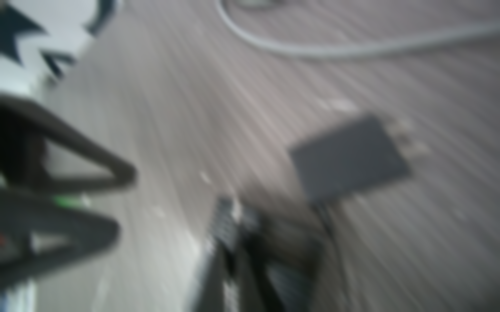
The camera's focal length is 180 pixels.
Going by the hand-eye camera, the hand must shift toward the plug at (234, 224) up.
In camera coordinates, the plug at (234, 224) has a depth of 8 centimeters.
